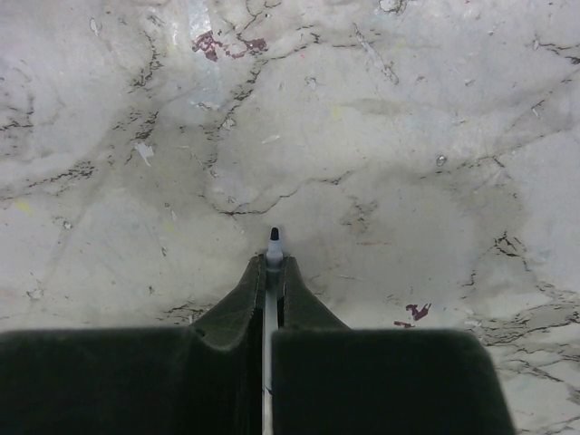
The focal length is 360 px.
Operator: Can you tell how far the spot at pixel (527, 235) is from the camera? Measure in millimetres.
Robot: 139 mm.
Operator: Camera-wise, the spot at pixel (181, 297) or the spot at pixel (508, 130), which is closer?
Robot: The spot at pixel (508, 130).
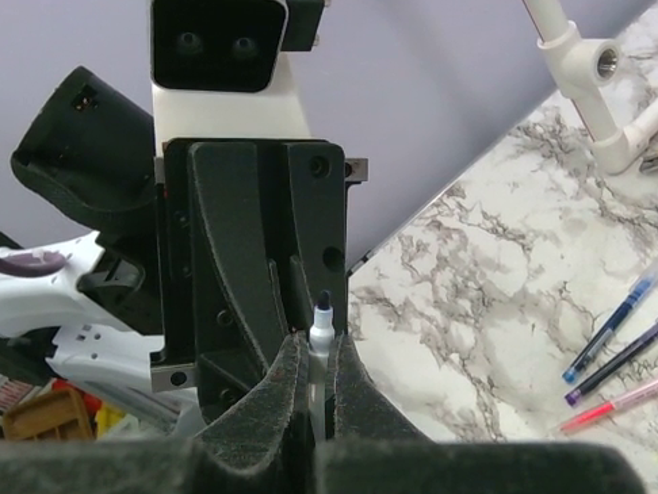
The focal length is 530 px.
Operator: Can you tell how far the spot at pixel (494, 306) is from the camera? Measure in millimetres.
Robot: 546 mm.
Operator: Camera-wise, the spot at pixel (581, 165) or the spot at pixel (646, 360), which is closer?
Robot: The spot at pixel (646, 360).
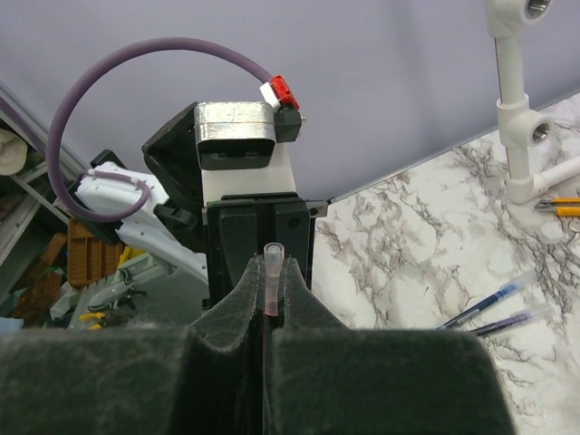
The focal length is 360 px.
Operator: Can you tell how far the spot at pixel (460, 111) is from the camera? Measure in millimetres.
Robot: 682 mm.
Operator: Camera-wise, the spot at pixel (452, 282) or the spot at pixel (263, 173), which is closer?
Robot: The spot at pixel (263, 173).
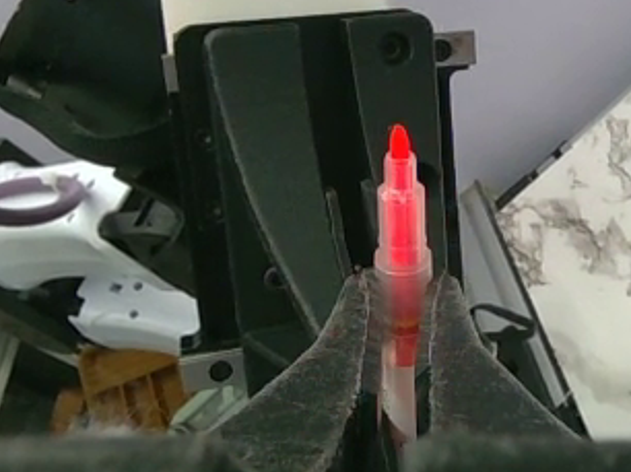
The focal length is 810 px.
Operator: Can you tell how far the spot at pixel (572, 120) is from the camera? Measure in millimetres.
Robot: 728 mm.
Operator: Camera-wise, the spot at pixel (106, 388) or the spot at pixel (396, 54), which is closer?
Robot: The spot at pixel (396, 54).
